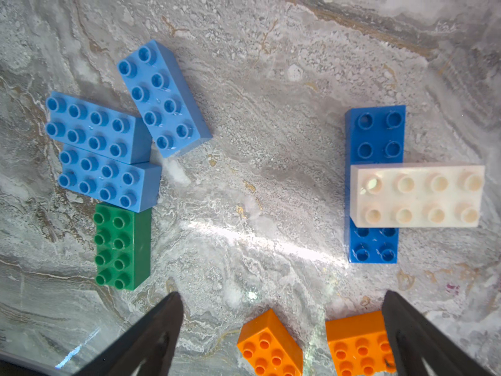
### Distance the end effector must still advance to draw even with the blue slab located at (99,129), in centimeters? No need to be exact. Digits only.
8

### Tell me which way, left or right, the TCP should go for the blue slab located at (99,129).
left

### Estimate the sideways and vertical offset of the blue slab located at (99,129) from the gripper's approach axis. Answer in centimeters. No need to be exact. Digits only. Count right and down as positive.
-13, -5

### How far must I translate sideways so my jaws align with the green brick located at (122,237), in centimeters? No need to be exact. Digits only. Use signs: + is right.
-12

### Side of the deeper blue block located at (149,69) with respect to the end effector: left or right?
left

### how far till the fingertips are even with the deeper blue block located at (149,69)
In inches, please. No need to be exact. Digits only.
4

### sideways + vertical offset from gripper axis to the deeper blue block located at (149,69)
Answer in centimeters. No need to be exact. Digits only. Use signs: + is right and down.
-9, -9

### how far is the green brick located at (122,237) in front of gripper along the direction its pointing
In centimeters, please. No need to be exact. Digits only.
6

